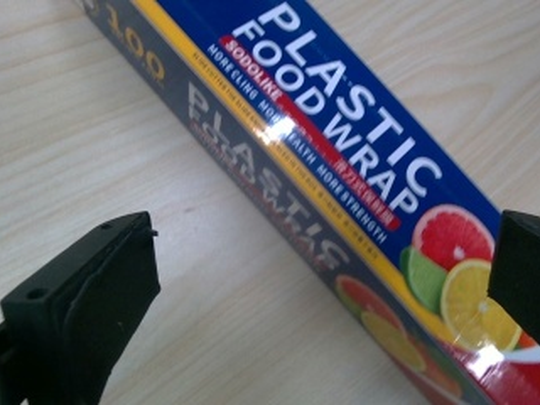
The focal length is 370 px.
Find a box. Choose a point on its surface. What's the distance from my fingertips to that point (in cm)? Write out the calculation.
Where the fingertips would meet: pixel (318, 227), depth ≈ 11.4 cm
Box: pixel (324, 151), depth ≈ 11.7 cm
Forward = object depth - fingertip depth = 11.7 - 11.4 = 0.3 cm
Right of the fingertips ≈ 0.2 cm
Down from the fingertips ≈ -2.4 cm
Total distance = √(forward² + right² + down²) = √(0.3² + 0.2² + (-2.4)²) = 2.4 cm
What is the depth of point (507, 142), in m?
0.201
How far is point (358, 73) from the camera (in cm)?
12.7
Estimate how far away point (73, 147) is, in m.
0.149
